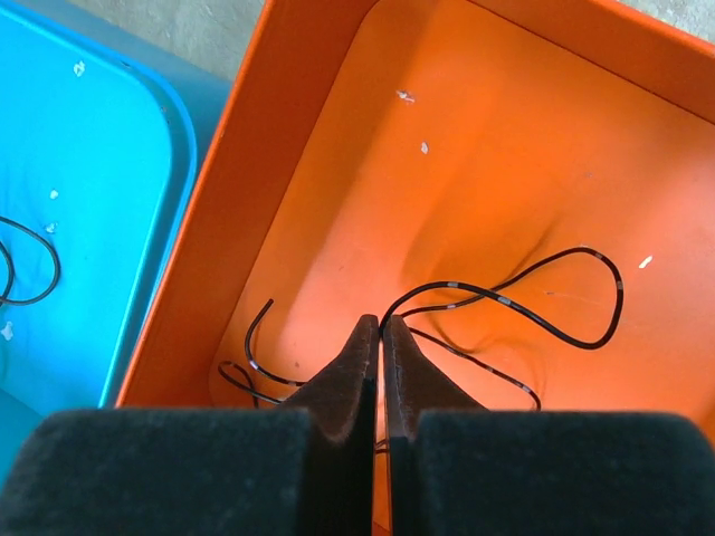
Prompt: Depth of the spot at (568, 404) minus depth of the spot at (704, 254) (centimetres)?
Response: 2.3 cm

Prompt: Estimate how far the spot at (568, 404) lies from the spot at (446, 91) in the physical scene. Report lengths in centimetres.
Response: 11.3 cm

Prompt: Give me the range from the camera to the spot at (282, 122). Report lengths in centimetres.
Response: 14.4 cm

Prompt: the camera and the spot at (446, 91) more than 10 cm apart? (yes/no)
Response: yes

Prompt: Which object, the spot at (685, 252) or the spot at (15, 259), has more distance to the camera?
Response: the spot at (15, 259)

